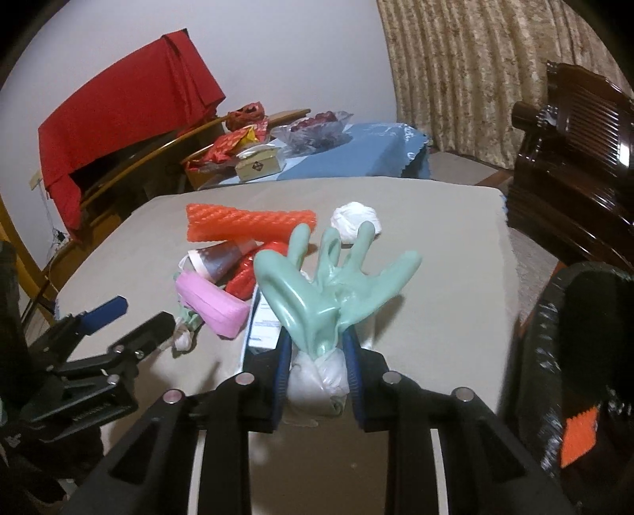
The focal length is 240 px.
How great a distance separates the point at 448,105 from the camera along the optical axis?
4.961 ft

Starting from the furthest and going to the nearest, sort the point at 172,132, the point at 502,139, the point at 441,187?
the point at 502,139 → the point at 172,132 → the point at 441,187

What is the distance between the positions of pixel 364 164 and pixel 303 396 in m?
0.521

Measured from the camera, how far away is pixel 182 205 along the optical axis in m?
0.646

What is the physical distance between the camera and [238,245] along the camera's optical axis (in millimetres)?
257

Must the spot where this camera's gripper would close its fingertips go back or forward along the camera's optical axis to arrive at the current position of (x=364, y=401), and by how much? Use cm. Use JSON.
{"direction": "back", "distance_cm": 6.0}

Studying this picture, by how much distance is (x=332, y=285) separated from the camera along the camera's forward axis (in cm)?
13.8

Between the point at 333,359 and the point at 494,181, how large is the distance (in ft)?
6.008

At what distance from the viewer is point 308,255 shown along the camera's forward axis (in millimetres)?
307

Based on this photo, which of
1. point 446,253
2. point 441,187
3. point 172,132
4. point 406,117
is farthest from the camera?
point 406,117

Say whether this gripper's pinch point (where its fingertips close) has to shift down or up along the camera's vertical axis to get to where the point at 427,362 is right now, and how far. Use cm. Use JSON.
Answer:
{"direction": "down", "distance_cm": 3.8}

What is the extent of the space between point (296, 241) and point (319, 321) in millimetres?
65

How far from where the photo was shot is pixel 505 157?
1344 mm

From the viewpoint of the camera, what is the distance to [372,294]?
0.136 meters

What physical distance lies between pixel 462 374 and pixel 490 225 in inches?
8.77

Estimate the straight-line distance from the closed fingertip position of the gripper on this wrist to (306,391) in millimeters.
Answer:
37

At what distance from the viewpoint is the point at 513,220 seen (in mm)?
898

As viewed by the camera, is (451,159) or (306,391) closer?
(306,391)

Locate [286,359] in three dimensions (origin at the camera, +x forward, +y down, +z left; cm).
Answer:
(9.6, 3.8, 1.3)

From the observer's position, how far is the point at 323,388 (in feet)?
0.317

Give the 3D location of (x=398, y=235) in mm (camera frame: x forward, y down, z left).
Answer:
(295, -44, -102)

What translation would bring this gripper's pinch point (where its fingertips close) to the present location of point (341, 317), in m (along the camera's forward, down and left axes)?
(-0.008, -0.012, -0.011)

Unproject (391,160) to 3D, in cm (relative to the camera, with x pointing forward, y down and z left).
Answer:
(61.7, -30.9, -20.9)

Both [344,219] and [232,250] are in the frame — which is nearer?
[232,250]

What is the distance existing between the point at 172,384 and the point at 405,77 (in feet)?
8.690

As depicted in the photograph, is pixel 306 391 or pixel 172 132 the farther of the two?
pixel 172 132

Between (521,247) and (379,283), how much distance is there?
113.5cm
